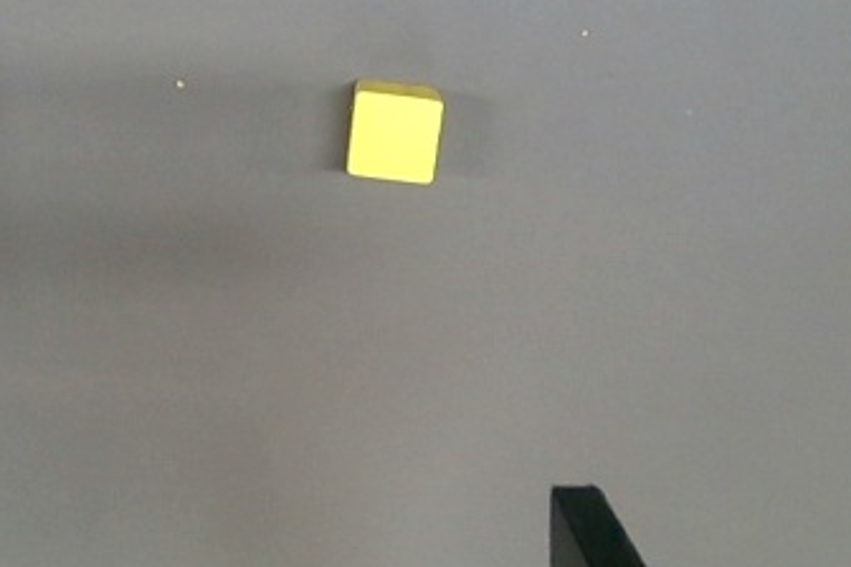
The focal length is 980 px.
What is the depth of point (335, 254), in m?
0.620
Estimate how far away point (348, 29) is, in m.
0.589
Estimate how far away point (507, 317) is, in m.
0.625
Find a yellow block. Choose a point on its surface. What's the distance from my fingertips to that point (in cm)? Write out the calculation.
Where the fingertips would meet: at (263, 507), depth ≈ 16.4 cm
Yellow block: at (398, 120), depth ≈ 55.6 cm
Ahead = object depth - fingertip depth = 55.6 - 16.4 = 39.2 cm
Right of the fingertips ≈ 5.1 cm
Down from the fingertips ≈ -7.7 cm
Total distance = √(ahead² + right² + down²) = √(39.2² + 5.1² + (-7.7)²) = 40.3 cm
